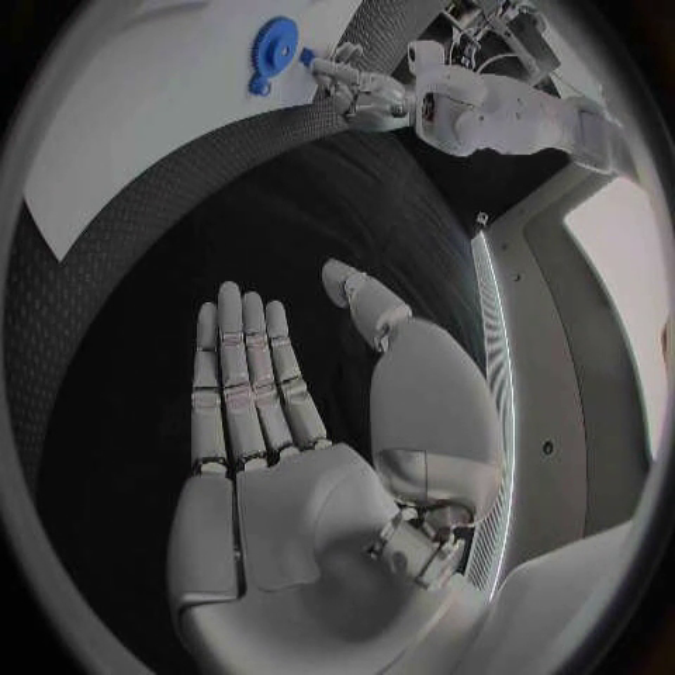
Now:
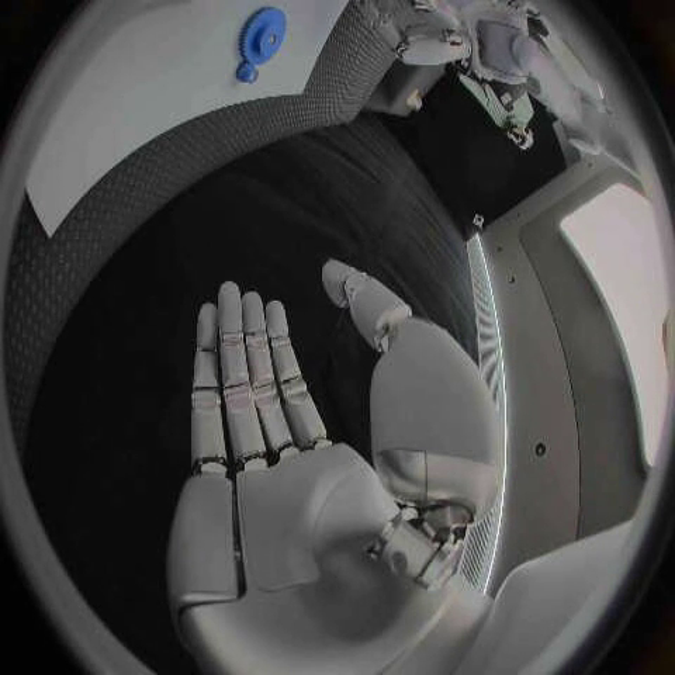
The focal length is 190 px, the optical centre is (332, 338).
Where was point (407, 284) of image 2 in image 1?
[413, 286]
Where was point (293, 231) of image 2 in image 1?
[300, 236]
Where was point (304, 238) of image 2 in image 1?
[311, 243]
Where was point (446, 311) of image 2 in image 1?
[452, 311]
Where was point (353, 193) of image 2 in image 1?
[358, 196]
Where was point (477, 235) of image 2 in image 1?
[481, 233]
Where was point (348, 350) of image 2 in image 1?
[356, 354]
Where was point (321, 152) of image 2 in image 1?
[325, 156]
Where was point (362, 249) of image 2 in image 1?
[368, 252]
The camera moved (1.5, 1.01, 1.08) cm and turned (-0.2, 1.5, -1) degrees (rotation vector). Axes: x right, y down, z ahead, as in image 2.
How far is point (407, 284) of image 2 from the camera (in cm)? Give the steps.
Match in image 1: (413, 286)
Lens distortion: too large to triangulate
Depth by eye ~ 113.0 cm
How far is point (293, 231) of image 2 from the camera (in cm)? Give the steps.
Match in image 1: (300, 236)
Lens distortion: too large to triangulate
Depth by eye ~ 74.8 cm
